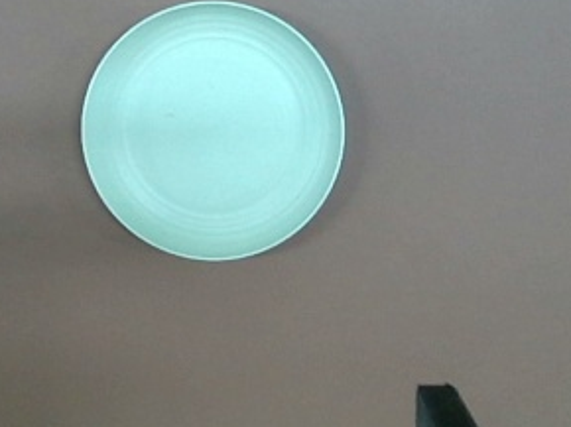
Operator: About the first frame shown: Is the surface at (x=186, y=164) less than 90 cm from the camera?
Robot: Yes.
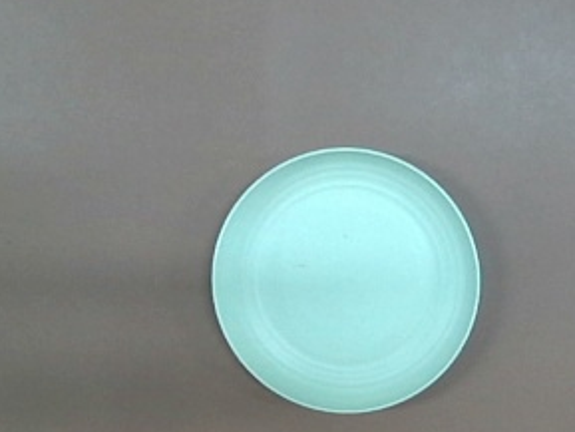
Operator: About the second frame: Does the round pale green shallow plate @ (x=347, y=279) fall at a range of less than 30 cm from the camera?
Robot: No.
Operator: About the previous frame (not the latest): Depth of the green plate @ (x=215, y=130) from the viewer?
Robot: 66.0 cm.
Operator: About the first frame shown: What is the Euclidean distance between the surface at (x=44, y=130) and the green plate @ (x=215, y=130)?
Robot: 15.4 cm.
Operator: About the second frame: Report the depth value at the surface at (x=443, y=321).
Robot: 63.6 cm.
